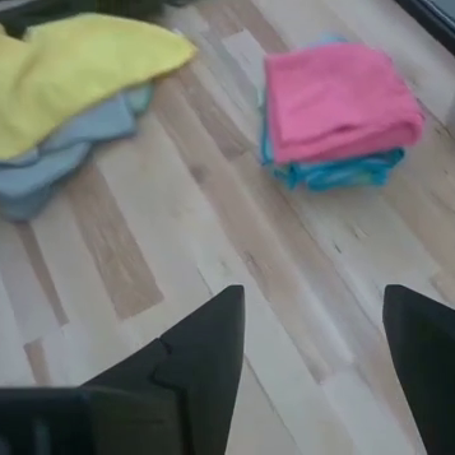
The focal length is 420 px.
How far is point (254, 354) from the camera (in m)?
0.39
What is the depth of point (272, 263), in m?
0.43
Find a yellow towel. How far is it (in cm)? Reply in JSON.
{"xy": [3, 86], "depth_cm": 45.7}
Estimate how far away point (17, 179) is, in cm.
44.5
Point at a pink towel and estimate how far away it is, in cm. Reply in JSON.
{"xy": [346, 115], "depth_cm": 42.1}
